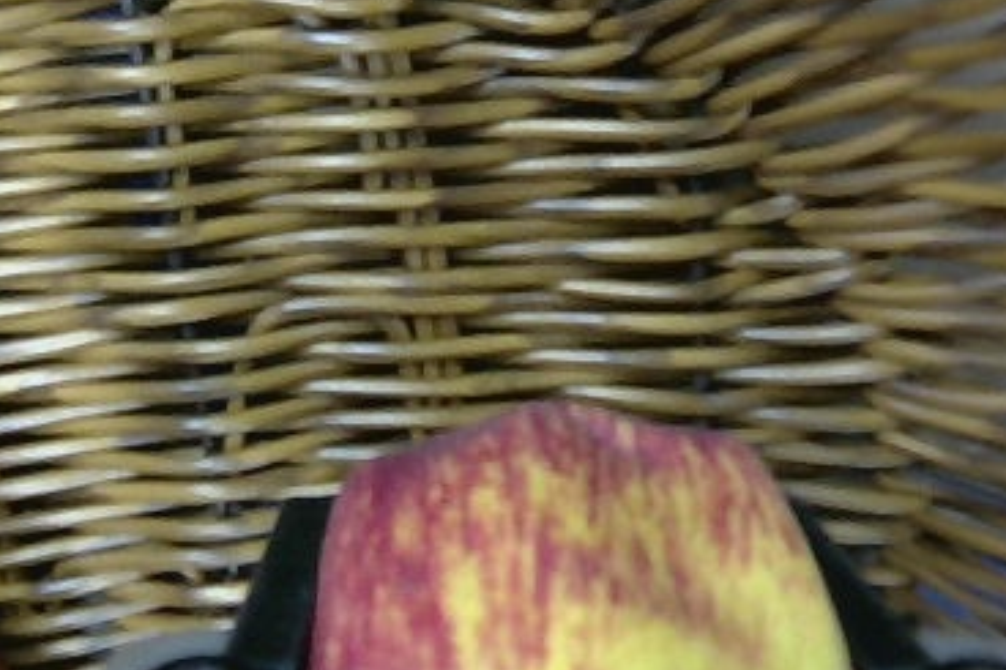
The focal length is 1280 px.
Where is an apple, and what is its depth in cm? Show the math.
Location: (572, 605)
Opposite edges: (315, 607), (832, 607)
Span in pixels = 832 − 315 = 517 px
True span ≈ 4.8 cm
Depth = focal length × true span ÷ span in pixels = 1280 × 4.8 ÷ 517 = 11.9 cm
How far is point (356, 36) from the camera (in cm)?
16.0
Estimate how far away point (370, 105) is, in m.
0.165
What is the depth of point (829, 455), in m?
0.174
